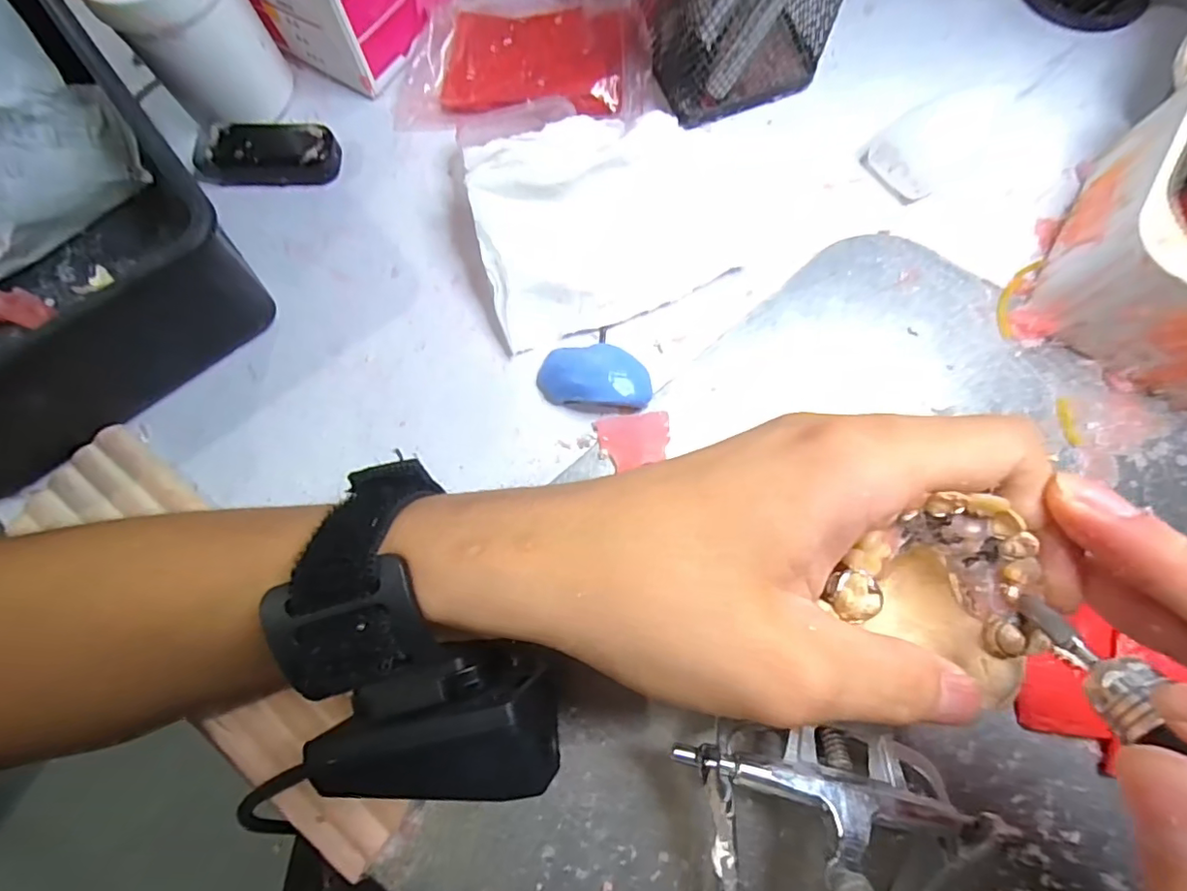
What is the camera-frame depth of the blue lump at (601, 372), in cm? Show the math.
Edge pixels: (538, 371), (651, 380)
Real span across the view ≈ 4.6 cm
Span in pixels = sqrt((651 - 538)^2 + (380 - 371)^2) = 113 px
Focal length ≈ 550 px
Depth = focal length * real span / span in pixels = 550 * 4.6 / 113 = 22.4 cm
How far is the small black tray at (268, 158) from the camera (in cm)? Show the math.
Edge pixels: (193, 155), (342, 155)
Real span across the view ≈ 6.8 cm
Span in pixels = 342 - 193 = 149 px
Depth = focal length * real span / span in pixels = 550 * 6.8 / 149 = 25.1 cm
